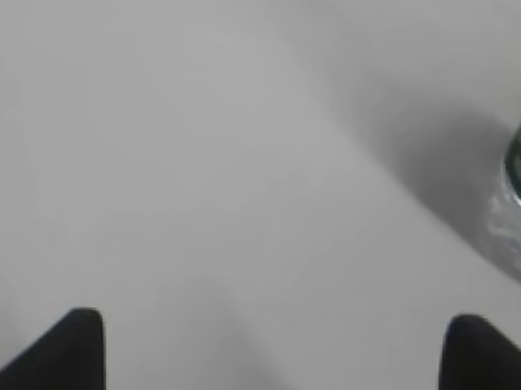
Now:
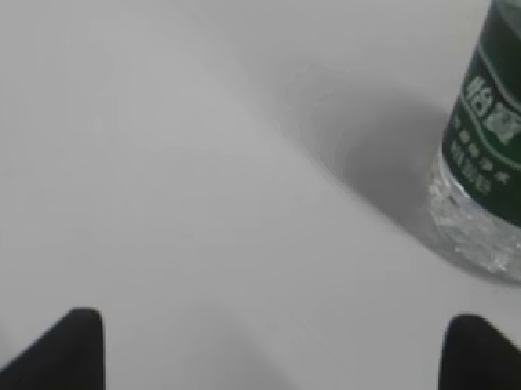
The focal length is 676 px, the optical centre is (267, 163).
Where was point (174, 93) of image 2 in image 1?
[254, 85]
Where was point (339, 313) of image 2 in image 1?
[392, 303]
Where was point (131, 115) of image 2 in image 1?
[213, 101]
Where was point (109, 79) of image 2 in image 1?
[195, 66]
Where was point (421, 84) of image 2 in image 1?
[489, 100]
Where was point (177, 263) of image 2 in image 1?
[245, 241]
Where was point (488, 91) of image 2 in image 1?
out of view
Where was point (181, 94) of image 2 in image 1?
[260, 87]
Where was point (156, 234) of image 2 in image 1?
[228, 213]
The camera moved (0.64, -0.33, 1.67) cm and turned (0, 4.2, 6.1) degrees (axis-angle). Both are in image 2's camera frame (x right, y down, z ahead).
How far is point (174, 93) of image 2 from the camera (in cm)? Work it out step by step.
Match in image 1: (254, 85)
Lens distortion: small
Corrected for the turn = (254, 85) rotated by (0, -4.2, -6.1) degrees = (196, 89)
Disparity in x = 196 - 174 = 22 px
Pixels from centre = 196 - 267 = -71 px
Depth = (focal length * move right - pixels from centre * move ahead) / disparity = (676 * 0.64 - (-71) * 1.67) / 22 = (432.64 - (-118.57)) / 22 = 551.21 / 22 = 25.1 cm
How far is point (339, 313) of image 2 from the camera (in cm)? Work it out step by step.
Match in image 1: (392, 303)
Lens distortion: small
Corrected for the turn = (392, 303) rotated by (0, -4.2, -6.1) degrees = (355, 290)
Disparity in y = 290 - 313 = -23 px
Pixels from centre = 290 - 163 = 127 px
Depth = (focal length * move down - pixels from centre * move ahead) / disparity = (676 * (-0.33) - 127 * 1.67) / (-23) = (-223.08 - 212.09) / (-23) = -435.17 / (-23) = 18.9 cm
